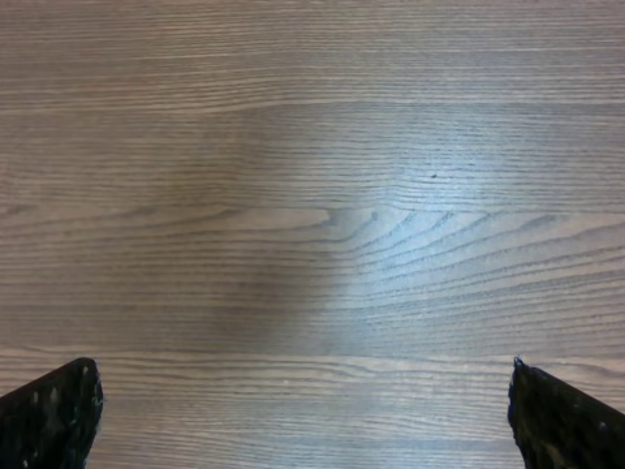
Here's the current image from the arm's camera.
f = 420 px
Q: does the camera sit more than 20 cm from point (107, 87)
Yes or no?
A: Yes
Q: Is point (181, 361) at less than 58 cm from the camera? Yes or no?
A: Yes
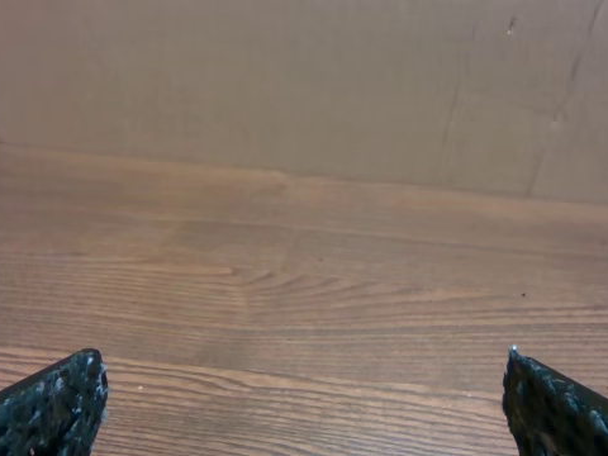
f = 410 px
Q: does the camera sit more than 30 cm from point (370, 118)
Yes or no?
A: Yes
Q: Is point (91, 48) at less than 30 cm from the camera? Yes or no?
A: No
